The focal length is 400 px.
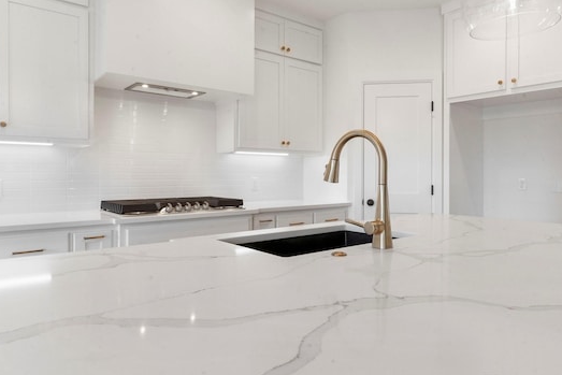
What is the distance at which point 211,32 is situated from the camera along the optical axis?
2.76 metres

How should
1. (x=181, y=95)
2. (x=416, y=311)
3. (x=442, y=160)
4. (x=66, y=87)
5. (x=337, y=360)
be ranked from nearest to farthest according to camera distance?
(x=337, y=360) → (x=416, y=311) → (x=66, y=87) → (x=181, y=95) → (x=442, y=160)

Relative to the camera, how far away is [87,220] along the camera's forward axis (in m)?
2.20

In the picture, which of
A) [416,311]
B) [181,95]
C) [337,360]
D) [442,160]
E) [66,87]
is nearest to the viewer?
[337,360]

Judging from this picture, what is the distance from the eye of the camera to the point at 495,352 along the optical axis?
1.67ft

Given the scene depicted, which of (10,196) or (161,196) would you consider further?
(161,196)

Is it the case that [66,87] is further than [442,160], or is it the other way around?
[442,160]

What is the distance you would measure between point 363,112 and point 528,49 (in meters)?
1.28

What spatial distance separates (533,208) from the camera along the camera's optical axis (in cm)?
345

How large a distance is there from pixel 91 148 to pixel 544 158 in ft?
11.6

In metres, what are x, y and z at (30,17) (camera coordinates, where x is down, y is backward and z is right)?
(-0.95, -2.22, -1.39)

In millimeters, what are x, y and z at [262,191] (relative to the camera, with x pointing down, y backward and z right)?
(38, -3723, -168)

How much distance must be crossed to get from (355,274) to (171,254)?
50 cm

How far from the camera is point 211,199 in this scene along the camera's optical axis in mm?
3027

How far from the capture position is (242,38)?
292 cm

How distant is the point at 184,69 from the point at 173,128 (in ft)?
2.07

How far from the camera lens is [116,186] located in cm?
285

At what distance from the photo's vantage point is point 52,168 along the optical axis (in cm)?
259

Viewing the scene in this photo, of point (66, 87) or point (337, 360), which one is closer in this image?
point (337, 360)

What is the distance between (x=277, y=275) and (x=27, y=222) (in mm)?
1739

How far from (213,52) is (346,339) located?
2.57 meters

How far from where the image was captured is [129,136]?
2.92 meters

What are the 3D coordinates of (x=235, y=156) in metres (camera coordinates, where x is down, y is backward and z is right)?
(-0.27, -3.52, -0.39)
